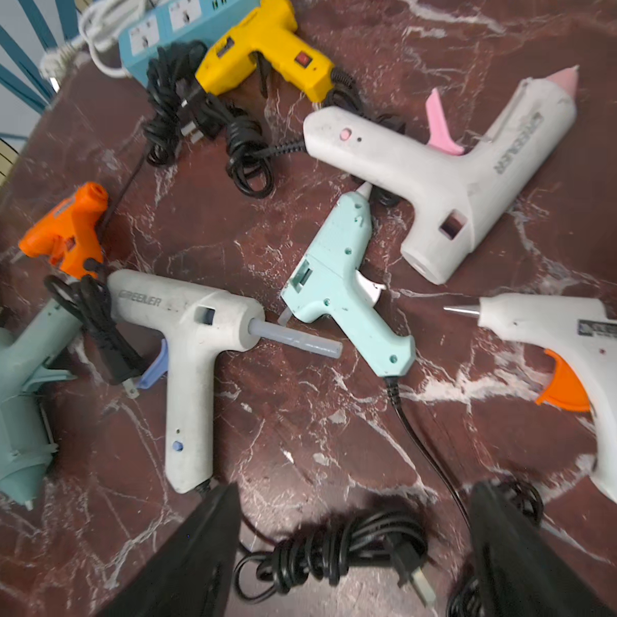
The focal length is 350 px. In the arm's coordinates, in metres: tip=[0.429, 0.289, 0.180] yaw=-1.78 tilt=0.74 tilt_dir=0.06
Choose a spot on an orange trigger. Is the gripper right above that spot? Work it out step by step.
Orange trigger: pixel (563, 393)
Going straight down, the gripper lands at: (404, 436)
Error right in the picture ≈ 0.101 m
Error up in the picture ≈ 0.029 m
Picture right, in the arm's axes = (cos(yaw), sin(yaw)) = (cos(-1.78), sin(-1.78)) = (-0.208, -0.978)
Picture up, in the arm's axes = (-sin(yaw), cos(yaw)) = (0.978, -0.208)
Move = error right × picture right + error up × picture up = 0.101 × (-0.208, -0.978) + 0.029 × (0.978, -0.208) = (0.007, -0.105) m
New position = tip + move = (0.429, 0.289) + (0.007, -0.105) = (0.436, 0.184) m
Distance to move = √(0.007² + (-0.105)²) = 0.105 m
Lined up (within 0.02 m)? 0.105 ≥ 0.02, so no
